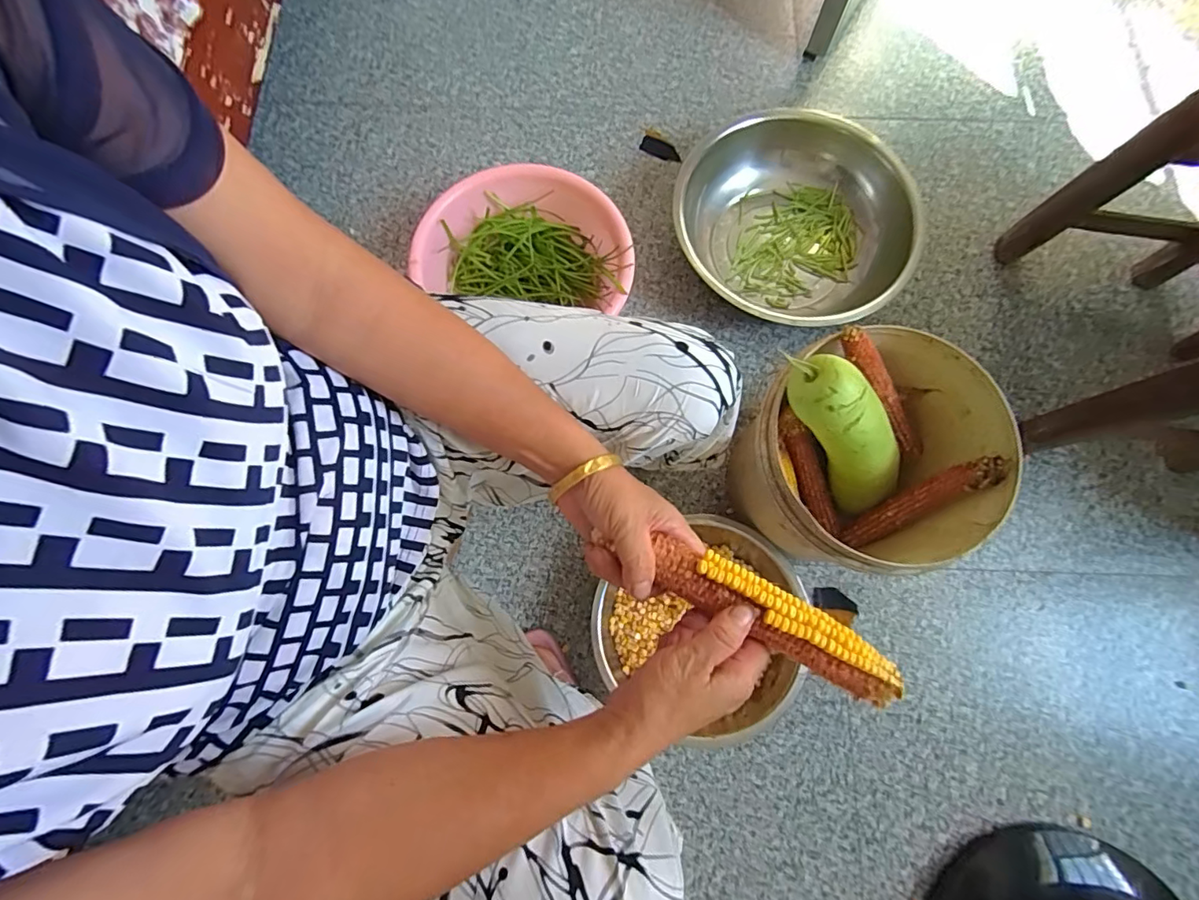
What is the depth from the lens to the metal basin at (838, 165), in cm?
85.7
